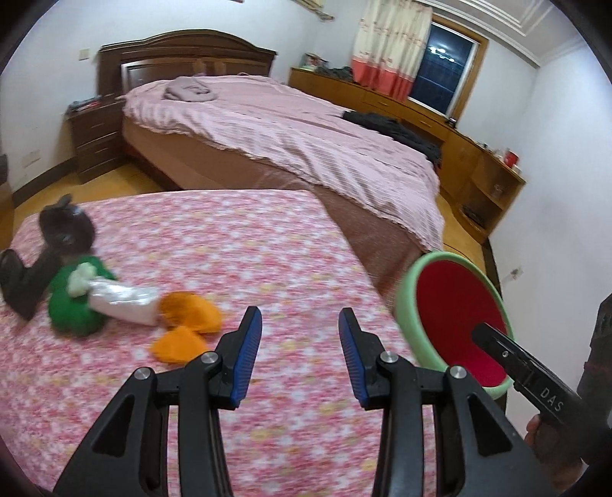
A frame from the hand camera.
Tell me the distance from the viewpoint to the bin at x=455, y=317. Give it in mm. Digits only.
382

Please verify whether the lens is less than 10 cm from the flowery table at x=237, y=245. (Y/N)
N

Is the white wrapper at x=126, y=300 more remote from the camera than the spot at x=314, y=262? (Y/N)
N

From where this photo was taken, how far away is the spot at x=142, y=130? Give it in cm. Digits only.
98.3

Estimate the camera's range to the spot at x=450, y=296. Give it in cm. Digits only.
37.3

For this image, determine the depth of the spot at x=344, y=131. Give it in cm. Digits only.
108.7

